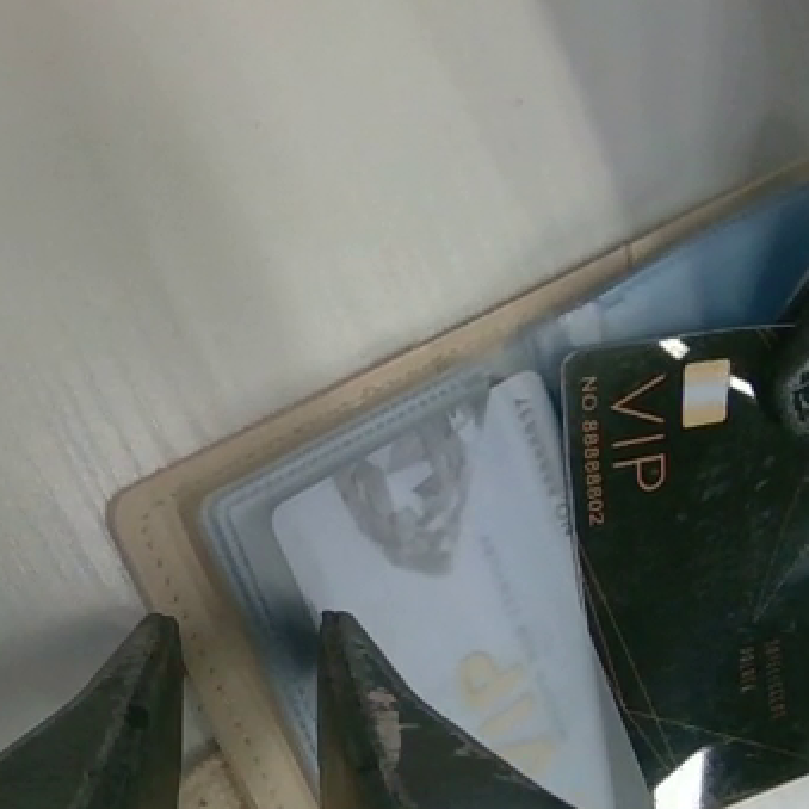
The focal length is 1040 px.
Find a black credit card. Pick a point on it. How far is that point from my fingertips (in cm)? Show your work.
Where the fingertips would meet: pixel (248, 638), depth ≈ 14.9 cm
Black credit card: pixel (698, 488), depth ≈ 17.4 cm
Forward = object depth − fingertip depth = 17.4 − 14.9 = 2.5 cm
Right of the fingertips ≈ 7.6 cm
Down from the fingertips ≈ -2.2 cm
Total distance = √(forward² + right² + down²) = √(2.5² + 7.6² + (-2.2)²) = 8.3 cm
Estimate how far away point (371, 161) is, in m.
0.162
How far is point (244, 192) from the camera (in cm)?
15.4
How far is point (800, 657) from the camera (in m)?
0.185
